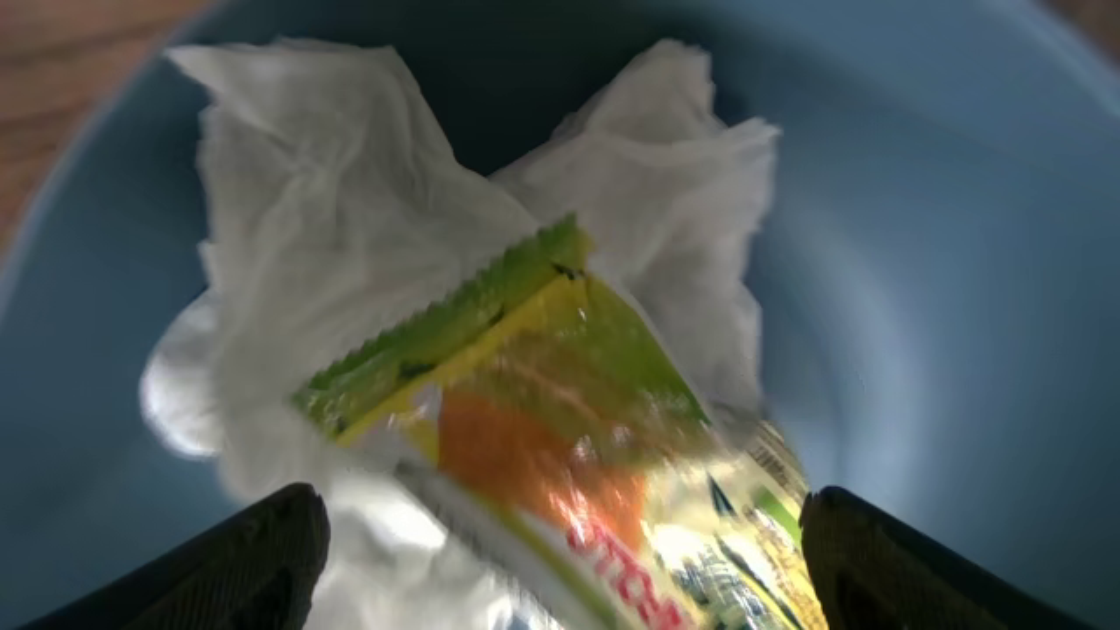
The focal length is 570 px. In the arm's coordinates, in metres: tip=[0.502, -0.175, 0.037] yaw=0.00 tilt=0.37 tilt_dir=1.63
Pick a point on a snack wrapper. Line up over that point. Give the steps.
Snack wrapper: pixel (518, 401)
Going straight down, the gripper lands at: (559, 509)
Error right in the picture ≈ -0.007 m
Error up in the picture ≈ 0.019 m
Picture right, in the arm's axes = (cos(yaw), sin(yaw)) = (cos(0.00), sin(0.00)) = (1.000, 0.000)
Picture up, in the arm's axes = (-sin(yaw), cos(yaw)) = (0.000, 1.000)
Move = error right × picture right + error up × picture up = -0.007 × (1.000, 0.000) + 0.019 × (0.000, 1.000) = (-0.007, 0.019) m
Target = tip + move = (0.502, -0.175) + (-0.007, 0.019) = (0.495, -0.156) m
Length of the move = √((-0.007)² + 0.019²) = 0.02025 m
Lined up before the move (within 0.02 m)? 0.02025 ≥ 0.02, so no
